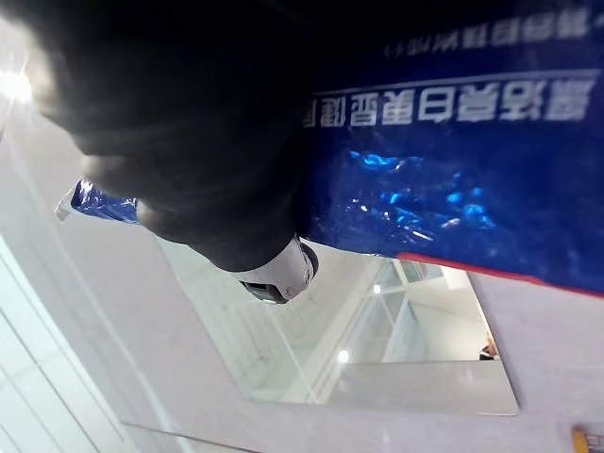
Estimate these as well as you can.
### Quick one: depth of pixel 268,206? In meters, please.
Along the camera's viewing axis, pixel 268,206 is 0.072 m out.

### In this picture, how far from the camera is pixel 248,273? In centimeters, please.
In camera coordinates, pixel 248,273 has a depth of 8.7 cm.

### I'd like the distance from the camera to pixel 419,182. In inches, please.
Relative to the camera, pixel 419,182 sits at a depth of 2.5 in.

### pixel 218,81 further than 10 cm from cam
no

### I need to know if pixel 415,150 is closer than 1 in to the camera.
no

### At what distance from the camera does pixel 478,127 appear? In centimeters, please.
The depth of pixel 478,127 is 5.3 cm.

